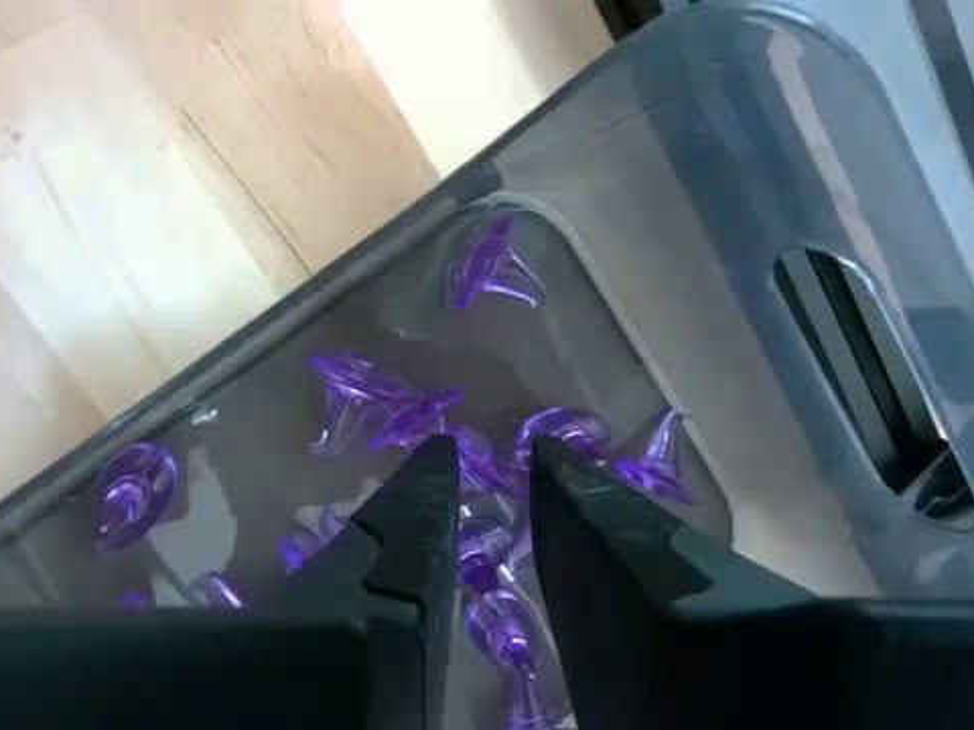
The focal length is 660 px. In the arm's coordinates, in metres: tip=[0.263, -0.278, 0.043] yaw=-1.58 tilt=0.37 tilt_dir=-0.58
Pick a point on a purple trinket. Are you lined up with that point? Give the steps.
Purple trinket: pixel (138, 475)
Where the gripper would land: (451, 434)
Offset right in the image ~ -0.067 m
Offset up in the image ~ -0.006 m
Image right, in the arm's axes = (cos(yaw), sin(yaw)) = (cos(-1.58), sin(-1.58)) = (-0.009, -1.000)
Image up, in the arm's axes = (-sin(yaw), cos(yaw)) = (1.000, -0.009)
Move = offset right * image right + offset up * image up = -0.067 * (-0.009, -1.000) + (-0.006) * (1.000, -0.009) = (-0.005, 0.067) m
Target = tip + move = (0.263, -0.278) + (-0.005, 0.067) = (0.258, -0.211) m
Length of the move = sqrt((-0.005)**2 + 0.067**2) = 0.067 m
Lined up (within 0.02 m)? 0.067 >= 0.02, so no
